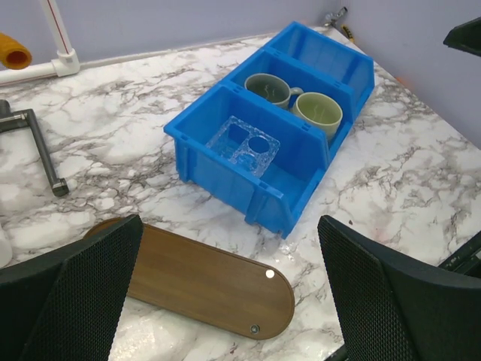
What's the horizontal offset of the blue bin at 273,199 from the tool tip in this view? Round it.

0.05m to the right, more or less.

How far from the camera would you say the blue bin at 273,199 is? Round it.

Maybe 0.41m.

